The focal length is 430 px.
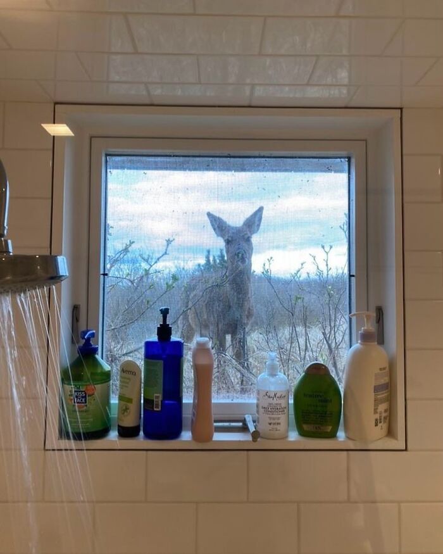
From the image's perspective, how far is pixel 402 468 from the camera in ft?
3.01

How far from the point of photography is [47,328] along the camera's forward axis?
917 mm

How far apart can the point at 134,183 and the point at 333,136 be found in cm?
51

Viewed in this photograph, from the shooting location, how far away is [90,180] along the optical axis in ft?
3.44

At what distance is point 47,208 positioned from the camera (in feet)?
3.05

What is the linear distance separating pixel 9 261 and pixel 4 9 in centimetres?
38

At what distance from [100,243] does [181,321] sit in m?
0.28

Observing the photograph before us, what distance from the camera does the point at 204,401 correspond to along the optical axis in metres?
0.91

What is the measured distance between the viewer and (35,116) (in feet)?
3.07

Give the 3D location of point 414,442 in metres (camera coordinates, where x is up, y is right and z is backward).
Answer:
(-0.36, 0.42, -0.92)

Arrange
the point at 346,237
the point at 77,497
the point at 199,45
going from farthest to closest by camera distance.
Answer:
the point at 346,237 → the point at 77,497 → the point at 199,45

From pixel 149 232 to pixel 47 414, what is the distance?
18.6 inches

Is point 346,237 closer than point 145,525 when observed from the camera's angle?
No

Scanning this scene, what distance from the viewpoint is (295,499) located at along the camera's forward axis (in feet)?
3.00

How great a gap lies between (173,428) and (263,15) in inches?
31.1

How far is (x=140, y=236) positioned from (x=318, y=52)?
0.57 meters

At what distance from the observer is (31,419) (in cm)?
90

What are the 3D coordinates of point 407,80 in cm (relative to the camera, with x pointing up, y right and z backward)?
(38, 36, -83)

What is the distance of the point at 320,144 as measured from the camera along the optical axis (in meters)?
1.05

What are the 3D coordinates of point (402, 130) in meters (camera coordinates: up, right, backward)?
(0.33, 0.41, -0.96)

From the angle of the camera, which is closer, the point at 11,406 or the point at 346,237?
the point at 11,406

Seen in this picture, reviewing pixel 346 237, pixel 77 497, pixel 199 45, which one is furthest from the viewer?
pixel 346 237

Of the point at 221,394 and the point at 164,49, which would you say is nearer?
the point at 164,49
